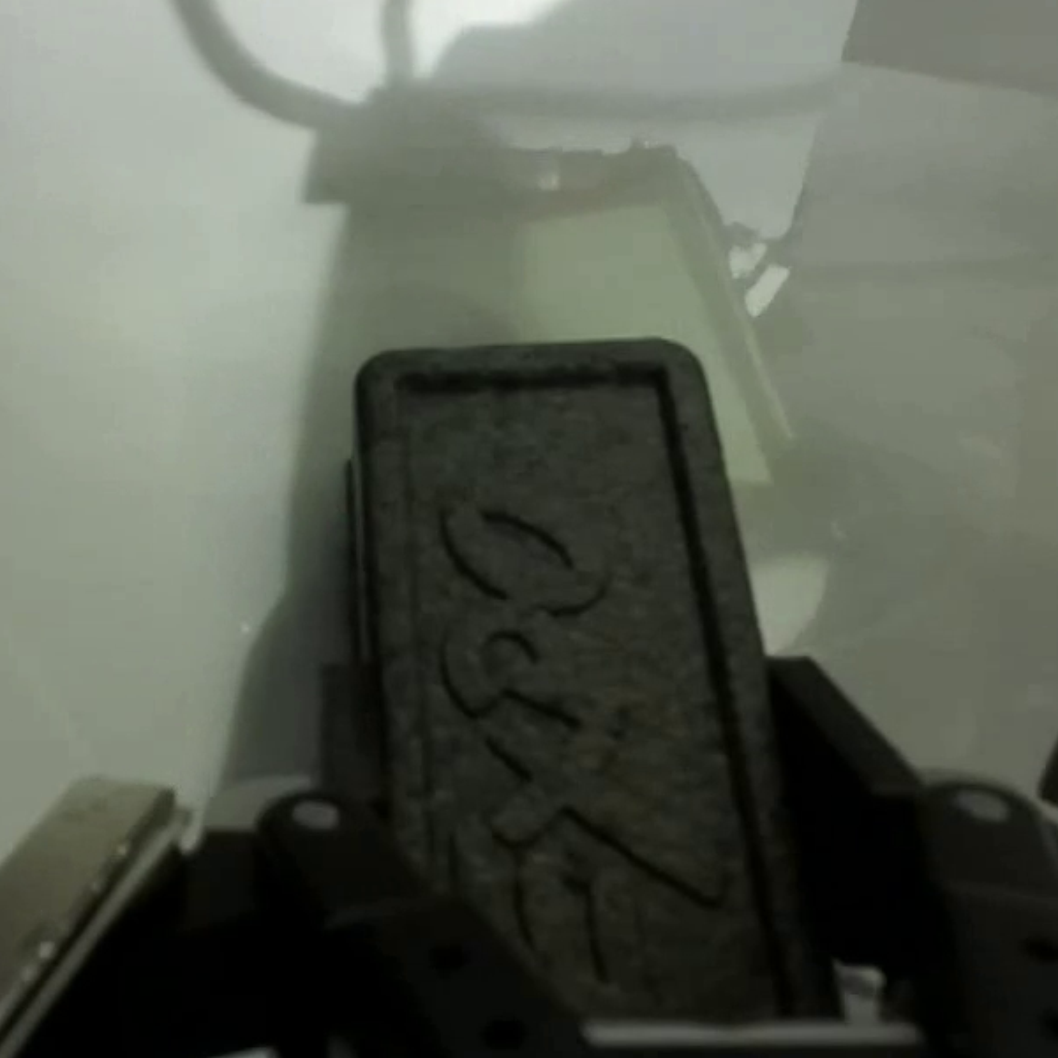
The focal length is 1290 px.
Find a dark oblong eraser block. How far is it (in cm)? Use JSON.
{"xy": [566, 655], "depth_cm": 15.7}
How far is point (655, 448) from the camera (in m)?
0.172
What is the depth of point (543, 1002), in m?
0.090
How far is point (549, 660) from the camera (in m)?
0.157
